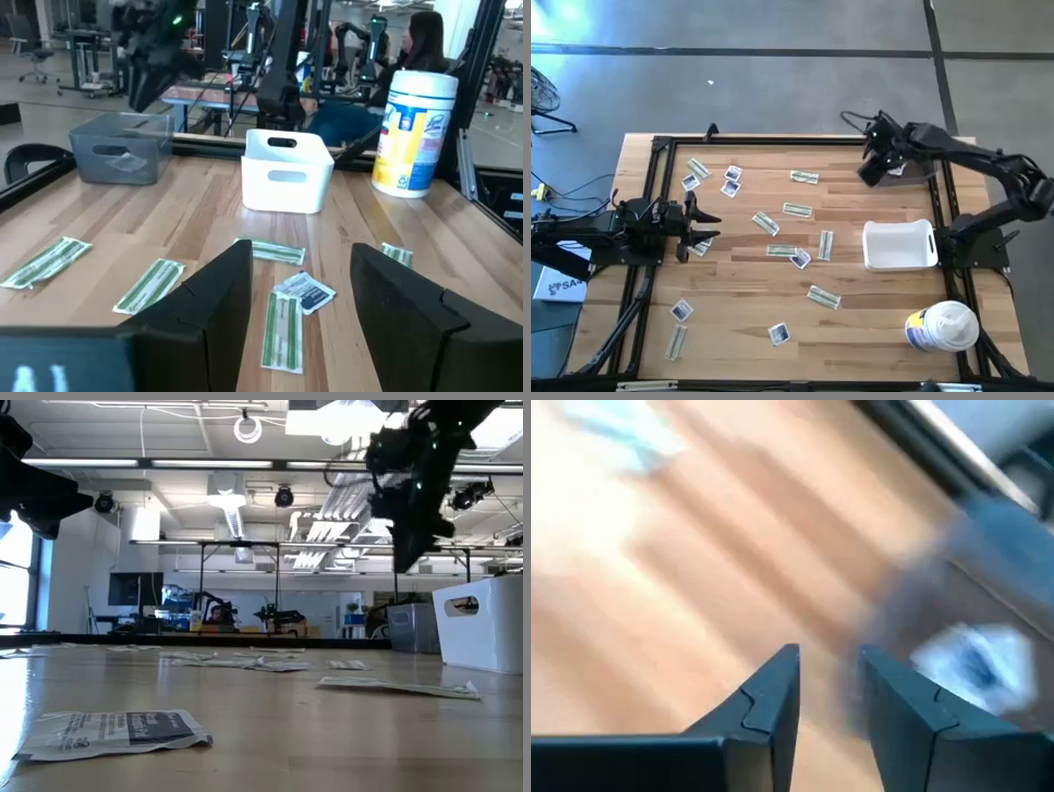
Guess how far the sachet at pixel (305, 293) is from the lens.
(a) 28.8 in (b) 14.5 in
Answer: (b) 14.5 in
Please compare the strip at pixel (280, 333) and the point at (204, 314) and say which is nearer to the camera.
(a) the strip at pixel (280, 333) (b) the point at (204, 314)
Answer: (b) the point at (204, 314)
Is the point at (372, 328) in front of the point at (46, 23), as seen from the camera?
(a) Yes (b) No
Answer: (a) Yes
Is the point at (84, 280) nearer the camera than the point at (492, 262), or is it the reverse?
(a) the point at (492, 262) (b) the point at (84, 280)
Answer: (b) the point at (84, 280)
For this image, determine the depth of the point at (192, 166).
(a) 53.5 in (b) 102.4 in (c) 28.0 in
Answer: (c) 28.0 in
